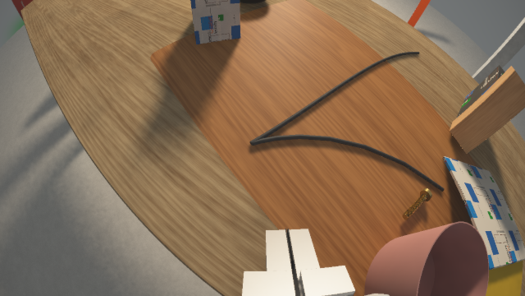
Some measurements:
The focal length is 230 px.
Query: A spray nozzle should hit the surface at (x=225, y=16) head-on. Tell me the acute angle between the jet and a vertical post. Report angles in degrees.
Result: 76 deg
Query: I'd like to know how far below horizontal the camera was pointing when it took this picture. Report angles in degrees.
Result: 65 deg
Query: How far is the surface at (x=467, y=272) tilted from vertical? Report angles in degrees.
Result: 2 deg
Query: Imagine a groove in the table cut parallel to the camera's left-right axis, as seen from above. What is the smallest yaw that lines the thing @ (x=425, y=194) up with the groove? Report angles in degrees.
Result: 29 deg
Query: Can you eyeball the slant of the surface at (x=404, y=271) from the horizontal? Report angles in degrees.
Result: 89 deg
